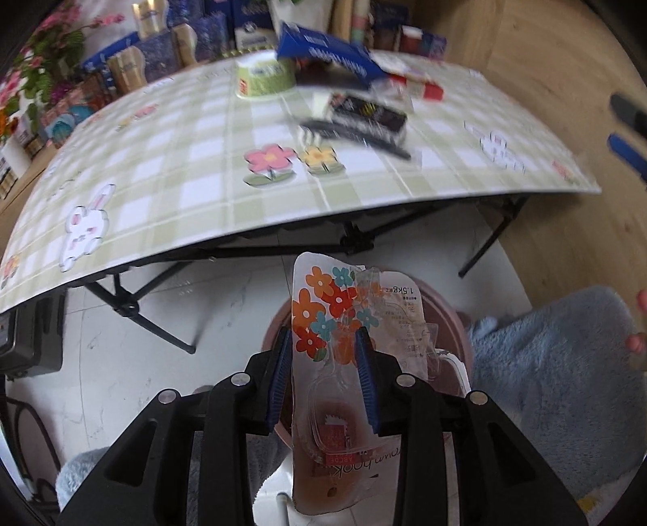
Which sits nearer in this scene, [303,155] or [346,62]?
[303,155]

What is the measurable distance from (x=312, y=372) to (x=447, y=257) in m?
0.755

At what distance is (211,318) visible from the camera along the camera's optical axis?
622 mm

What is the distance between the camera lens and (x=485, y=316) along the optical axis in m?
0.643

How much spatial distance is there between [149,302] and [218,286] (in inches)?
9.62

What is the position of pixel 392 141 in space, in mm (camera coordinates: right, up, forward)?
(62, 112, 191)

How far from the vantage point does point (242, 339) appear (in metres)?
0.600

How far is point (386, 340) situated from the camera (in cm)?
14.4

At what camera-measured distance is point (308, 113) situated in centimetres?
23.3

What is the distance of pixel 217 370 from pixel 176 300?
248 millimetres

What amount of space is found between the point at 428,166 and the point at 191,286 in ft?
2.257

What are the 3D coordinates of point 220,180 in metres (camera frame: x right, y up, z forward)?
(-0.080, 0.070, 0.177)

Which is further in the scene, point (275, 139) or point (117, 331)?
point (117, 331)

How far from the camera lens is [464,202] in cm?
18.8

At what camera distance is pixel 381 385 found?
0.075 m

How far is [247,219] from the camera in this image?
0.158 meters

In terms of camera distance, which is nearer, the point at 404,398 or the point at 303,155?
the point at 404,398

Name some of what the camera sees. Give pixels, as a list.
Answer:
- clear plastic blister pack (335, 307)
- pink-brown waste bin (454, 336)
